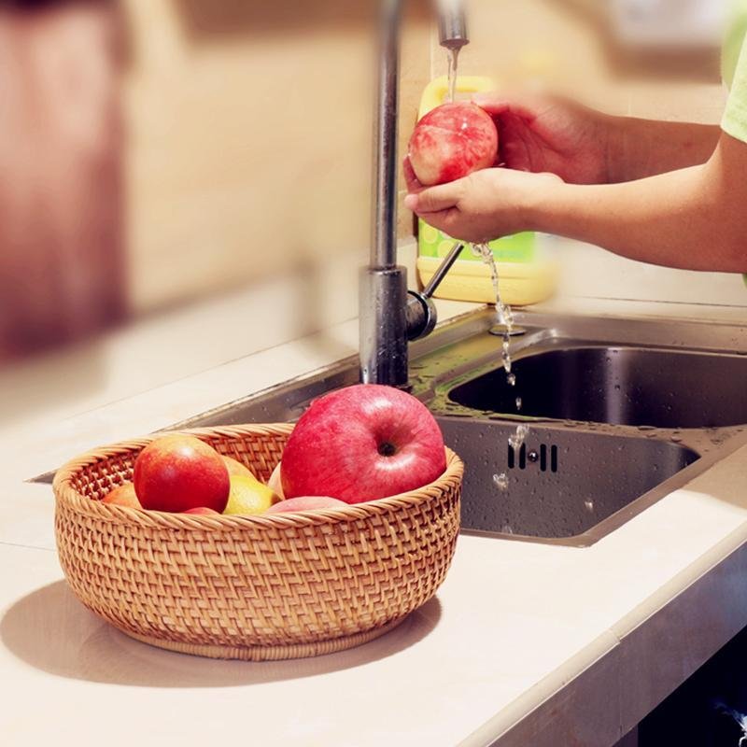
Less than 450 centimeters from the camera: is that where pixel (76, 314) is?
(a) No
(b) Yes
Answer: (b) Yes
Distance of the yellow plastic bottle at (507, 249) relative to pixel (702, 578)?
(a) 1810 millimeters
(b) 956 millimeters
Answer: (b) 956 millimeters
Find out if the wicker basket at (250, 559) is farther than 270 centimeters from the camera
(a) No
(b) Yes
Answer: (a) No
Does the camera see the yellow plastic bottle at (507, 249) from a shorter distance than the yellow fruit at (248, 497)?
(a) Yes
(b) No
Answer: (b) No
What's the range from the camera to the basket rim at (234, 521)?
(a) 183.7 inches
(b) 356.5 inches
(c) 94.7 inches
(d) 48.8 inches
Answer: (d) 48.8 inches
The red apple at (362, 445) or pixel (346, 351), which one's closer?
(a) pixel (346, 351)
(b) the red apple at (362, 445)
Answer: (b) the red apple at (362, 445)
